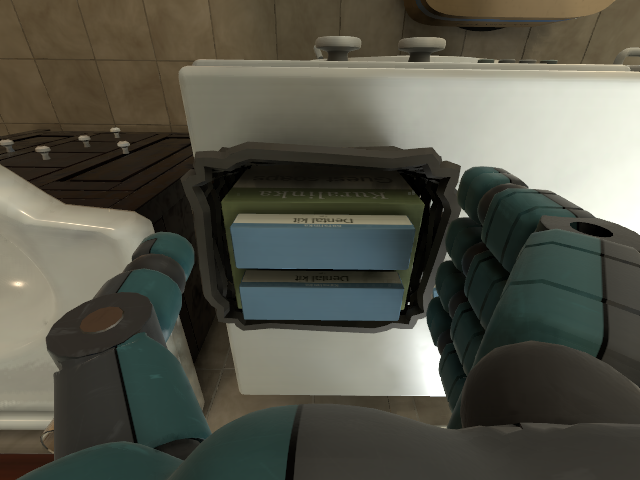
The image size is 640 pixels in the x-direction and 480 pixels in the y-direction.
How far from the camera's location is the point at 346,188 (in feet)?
0.689

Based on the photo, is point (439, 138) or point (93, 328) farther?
point (439, 138)

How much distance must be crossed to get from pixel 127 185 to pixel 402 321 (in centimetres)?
53.4

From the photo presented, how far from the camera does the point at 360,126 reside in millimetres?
272

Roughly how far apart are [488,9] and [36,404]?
1.271 m

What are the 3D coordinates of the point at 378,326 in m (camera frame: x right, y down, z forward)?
(0.049, 0.073, 0.248)

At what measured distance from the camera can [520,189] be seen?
4.46 inches

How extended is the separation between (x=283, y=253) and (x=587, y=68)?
334 mm

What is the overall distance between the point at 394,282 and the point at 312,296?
56 mm

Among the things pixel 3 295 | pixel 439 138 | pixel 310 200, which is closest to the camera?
pixel 310 200

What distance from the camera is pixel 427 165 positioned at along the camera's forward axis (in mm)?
182

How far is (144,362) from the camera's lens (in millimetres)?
89

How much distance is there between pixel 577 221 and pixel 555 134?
0.821 feet

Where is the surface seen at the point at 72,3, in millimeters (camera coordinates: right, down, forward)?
(-736, -703, 878)

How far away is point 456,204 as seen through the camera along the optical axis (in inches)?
7.64

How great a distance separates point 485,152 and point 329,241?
0.669 ft

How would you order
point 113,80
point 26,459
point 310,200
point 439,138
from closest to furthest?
point 310,200
point 439,138
point 26,459
point 113,80

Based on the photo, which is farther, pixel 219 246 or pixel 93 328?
pixel 219 246

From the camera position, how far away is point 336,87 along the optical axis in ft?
0.841

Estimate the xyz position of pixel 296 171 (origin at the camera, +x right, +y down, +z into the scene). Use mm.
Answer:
(-20, -57, 246)

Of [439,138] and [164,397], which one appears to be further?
[439,138]

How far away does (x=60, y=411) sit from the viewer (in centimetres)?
8.0

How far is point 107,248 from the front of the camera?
36.6 centimetres
